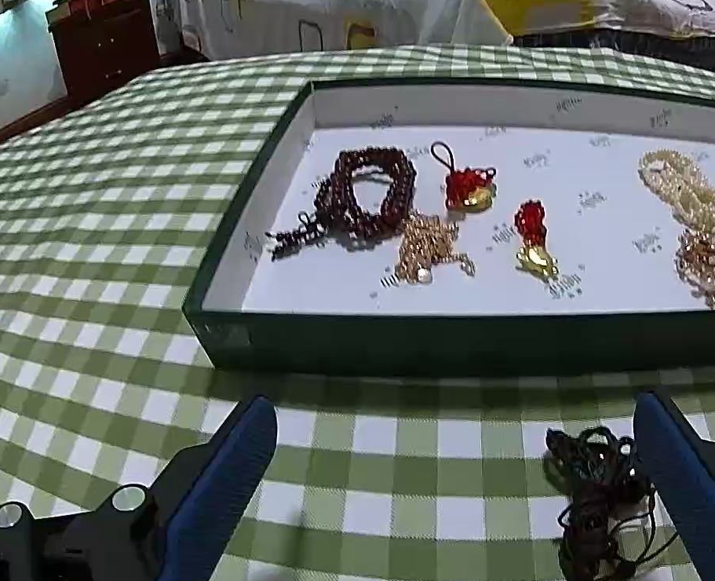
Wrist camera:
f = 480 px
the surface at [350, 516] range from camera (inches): 5.6
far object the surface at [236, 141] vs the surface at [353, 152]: surface at [236, 141]
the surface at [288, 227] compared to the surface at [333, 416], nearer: surface at [333, 416]
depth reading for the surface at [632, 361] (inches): 6.2
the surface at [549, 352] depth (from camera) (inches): 6.2
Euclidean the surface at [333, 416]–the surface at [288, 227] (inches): 4.4
